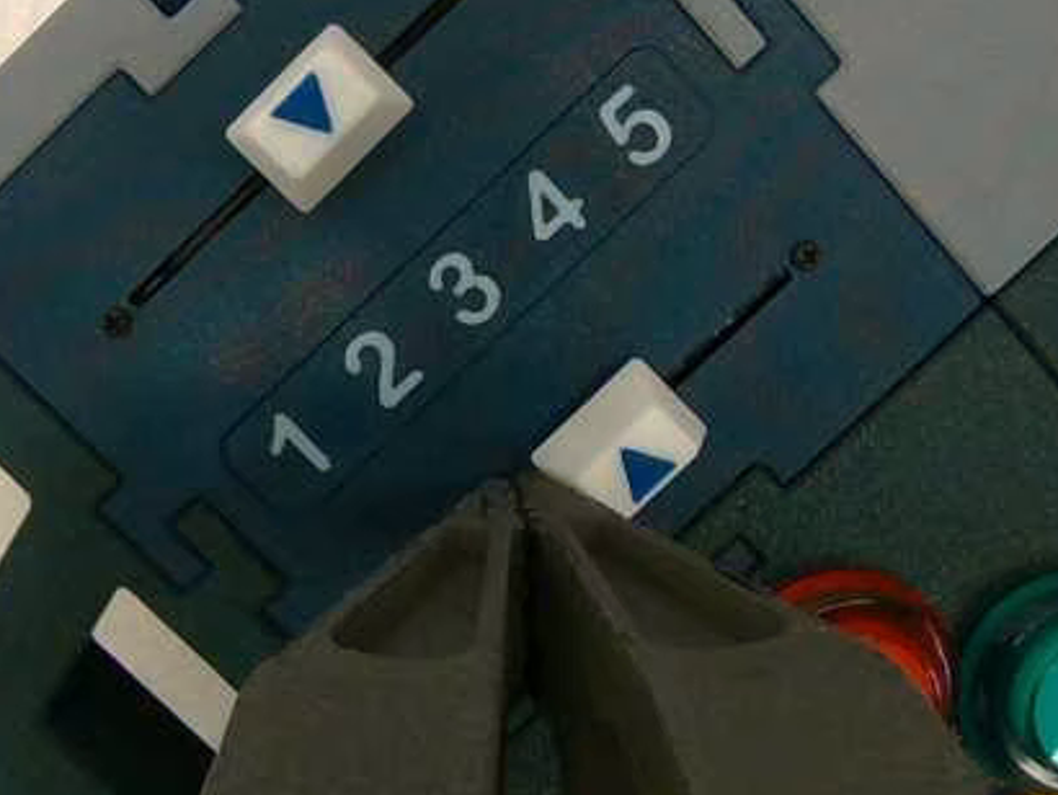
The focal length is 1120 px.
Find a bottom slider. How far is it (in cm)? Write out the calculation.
Location: (620, 437)
Opposite edges: (581, 405), (665, 489)
Size in the image = sqrt((665 - 581)^2 + (489 - 405)^2) = 119 px
Real size ≈ 1.5 cm
Depth = focal length * real size / size in the image = 1120 * 1.5 / 119 = 14.1 cm
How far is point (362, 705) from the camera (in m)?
0.080
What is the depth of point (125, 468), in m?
0.146
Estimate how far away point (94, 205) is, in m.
0.142
